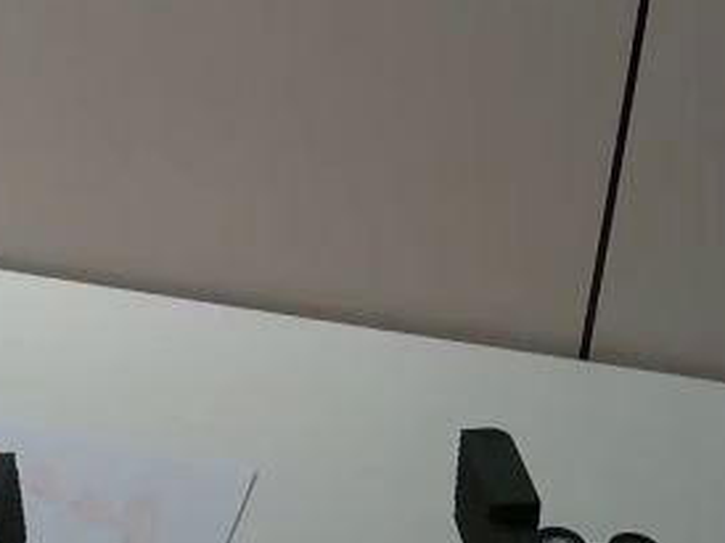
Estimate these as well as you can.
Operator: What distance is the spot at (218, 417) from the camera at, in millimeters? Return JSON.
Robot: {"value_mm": 466}
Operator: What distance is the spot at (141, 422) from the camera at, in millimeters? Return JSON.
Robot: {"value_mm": 459}
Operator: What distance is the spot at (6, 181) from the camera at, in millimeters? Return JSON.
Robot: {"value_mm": 550}
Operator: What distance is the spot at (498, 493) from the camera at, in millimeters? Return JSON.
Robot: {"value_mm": 162}
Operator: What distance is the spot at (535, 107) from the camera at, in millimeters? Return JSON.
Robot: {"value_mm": 484}
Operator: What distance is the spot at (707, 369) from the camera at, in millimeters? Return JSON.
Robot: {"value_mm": 527}
